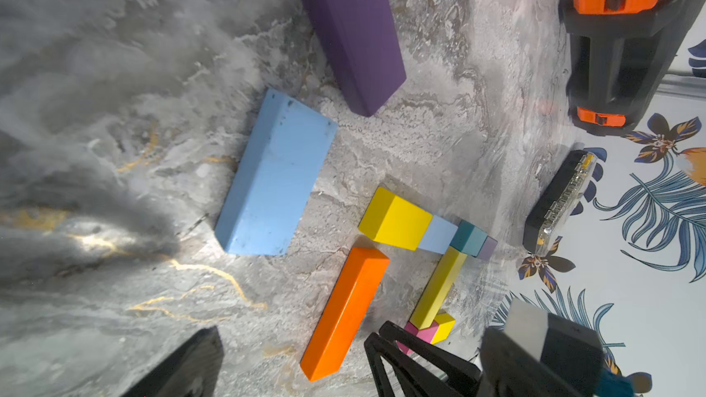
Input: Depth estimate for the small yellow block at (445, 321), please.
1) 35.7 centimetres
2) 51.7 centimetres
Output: 1) 35.7 centimetres
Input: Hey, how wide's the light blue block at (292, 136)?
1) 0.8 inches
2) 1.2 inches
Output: 2) 1.2 inches
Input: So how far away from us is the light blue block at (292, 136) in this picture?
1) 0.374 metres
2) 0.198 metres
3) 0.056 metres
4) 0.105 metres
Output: 4) 0.105 metres
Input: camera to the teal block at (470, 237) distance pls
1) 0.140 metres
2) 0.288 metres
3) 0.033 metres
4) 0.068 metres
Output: 2) 0.288 metres
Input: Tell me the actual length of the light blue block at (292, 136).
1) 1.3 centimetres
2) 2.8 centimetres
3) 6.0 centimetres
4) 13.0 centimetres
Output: 3) 6.0 centimetres
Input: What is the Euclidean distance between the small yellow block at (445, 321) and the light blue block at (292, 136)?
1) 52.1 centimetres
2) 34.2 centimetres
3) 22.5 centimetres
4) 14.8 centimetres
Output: 2) 34.2 centimetres
